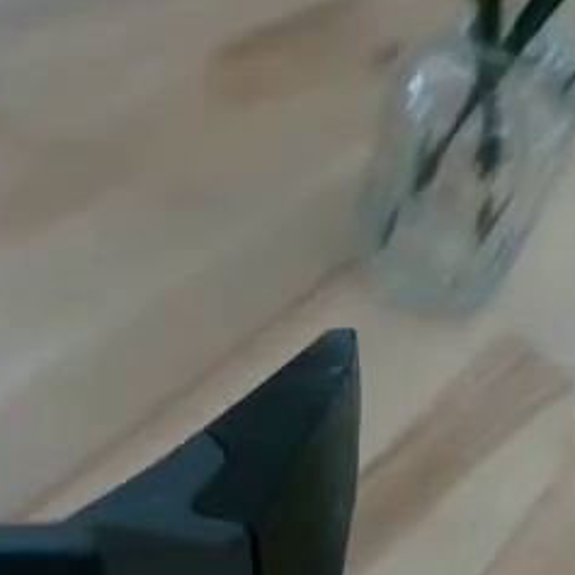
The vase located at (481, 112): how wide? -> 2.2 in
